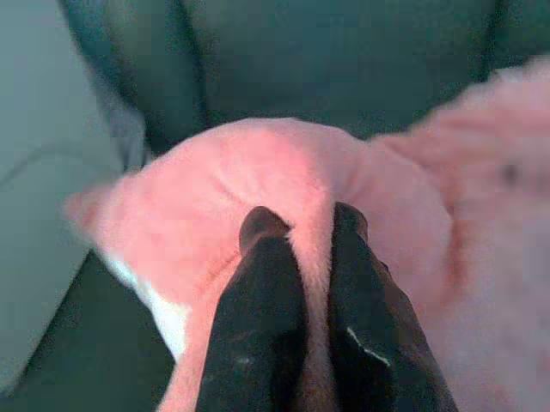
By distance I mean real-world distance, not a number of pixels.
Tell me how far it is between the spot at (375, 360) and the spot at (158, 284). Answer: 8.7 centimeters
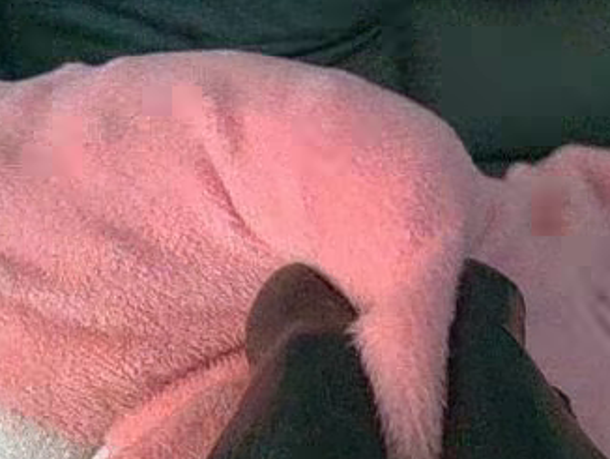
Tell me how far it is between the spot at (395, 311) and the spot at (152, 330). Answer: 4.9 centimeters
